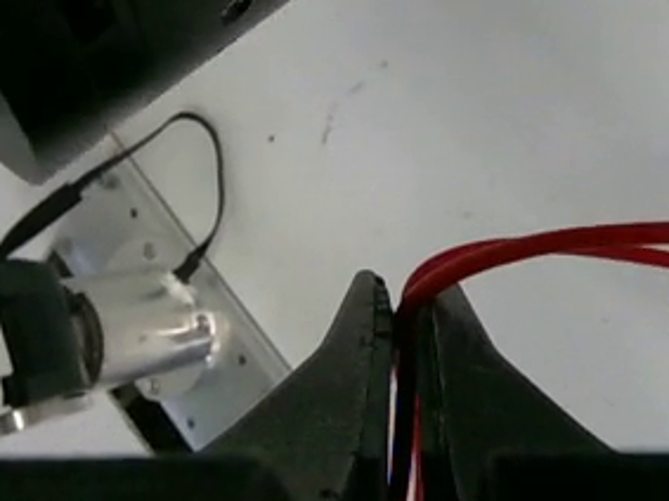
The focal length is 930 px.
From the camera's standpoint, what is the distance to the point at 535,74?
17.32 inches

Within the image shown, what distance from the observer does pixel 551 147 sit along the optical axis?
0.44 metres

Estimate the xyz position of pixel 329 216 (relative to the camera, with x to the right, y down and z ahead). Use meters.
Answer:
(-0.002, -0.019, 0.523)

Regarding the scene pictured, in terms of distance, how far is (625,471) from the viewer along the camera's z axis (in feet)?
0.11

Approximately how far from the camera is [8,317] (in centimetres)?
44.3

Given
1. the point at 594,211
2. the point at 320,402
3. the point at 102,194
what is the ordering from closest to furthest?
the point at 320,402, the point at 594,211, the point at 102,194

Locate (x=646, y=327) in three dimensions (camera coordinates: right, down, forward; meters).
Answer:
(0.145, 0.036, 0.425)

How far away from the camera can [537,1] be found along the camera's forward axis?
434 mm

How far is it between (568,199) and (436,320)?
1.114 feet

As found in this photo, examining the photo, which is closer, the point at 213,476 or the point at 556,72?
the point at 213,476

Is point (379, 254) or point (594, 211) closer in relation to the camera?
point (594, 211)

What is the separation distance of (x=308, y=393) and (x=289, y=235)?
44.8 centimetres

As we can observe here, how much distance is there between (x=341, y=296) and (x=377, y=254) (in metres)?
0.04

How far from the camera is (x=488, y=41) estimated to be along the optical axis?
1.483 feet

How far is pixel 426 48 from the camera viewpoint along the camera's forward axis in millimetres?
473

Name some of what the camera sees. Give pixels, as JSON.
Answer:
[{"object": "thin red cable", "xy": [644, 246]}]

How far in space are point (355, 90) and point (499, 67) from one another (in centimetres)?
8.7

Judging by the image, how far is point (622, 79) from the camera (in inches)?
16.31
